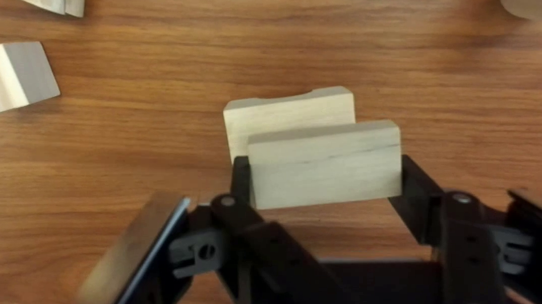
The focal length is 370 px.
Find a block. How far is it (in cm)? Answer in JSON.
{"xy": [321, 108], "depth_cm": 16.9}
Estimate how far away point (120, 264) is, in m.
0.09
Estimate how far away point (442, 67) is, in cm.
19.9
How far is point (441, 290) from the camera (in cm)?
7.9
